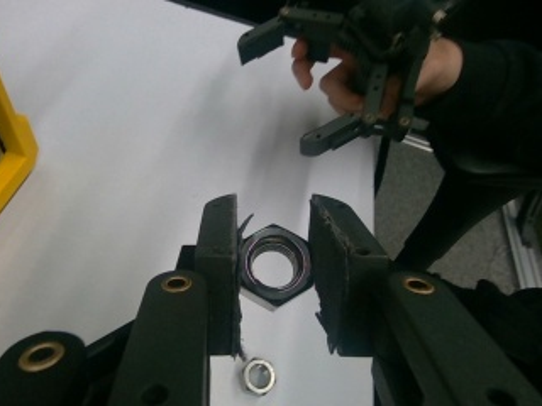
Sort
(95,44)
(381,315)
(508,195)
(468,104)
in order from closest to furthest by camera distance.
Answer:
1. (381,315)
2. (468,104)
3. (95,44)
4. (508,195)

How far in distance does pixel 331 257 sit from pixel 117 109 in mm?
312

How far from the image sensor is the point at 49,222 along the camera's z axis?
261 mm

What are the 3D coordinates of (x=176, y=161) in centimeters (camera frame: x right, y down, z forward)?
(-8.4, -3.7, 32.2)

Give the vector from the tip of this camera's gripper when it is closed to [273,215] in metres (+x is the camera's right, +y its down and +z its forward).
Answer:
(0.001, 0.003, 0.206)

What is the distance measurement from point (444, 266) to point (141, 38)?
113.0 cm

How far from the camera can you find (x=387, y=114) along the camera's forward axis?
0.27 metres

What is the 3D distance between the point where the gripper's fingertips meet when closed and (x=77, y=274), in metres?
0.20

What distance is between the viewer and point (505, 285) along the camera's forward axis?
1.23 metres

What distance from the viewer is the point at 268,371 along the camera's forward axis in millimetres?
241

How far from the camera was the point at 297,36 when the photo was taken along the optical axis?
295mm

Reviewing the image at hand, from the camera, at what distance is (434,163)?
1455 millimetres

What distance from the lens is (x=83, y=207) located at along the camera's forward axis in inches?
10.79

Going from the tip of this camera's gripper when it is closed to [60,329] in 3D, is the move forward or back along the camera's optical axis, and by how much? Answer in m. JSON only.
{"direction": "forward", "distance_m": 0.114}

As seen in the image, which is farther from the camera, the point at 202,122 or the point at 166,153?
the point at 202,122

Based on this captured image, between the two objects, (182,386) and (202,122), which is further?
(202,122)

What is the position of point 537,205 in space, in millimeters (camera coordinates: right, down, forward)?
(936, 9, 1364)

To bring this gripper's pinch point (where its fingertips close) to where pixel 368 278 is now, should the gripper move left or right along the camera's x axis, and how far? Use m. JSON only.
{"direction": "right", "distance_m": 0.019}

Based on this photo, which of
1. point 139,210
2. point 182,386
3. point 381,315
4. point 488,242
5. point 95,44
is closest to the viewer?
point 182,386

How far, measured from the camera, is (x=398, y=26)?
10.03 inches

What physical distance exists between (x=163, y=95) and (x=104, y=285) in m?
0.20

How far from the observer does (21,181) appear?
10.17 inches

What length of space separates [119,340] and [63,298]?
21.2 centimetres

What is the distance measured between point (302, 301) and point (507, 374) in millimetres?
241

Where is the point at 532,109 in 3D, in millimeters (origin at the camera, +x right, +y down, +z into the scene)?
(232, -84, 344)

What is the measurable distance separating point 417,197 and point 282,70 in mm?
1042

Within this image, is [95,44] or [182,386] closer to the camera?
[182,386]
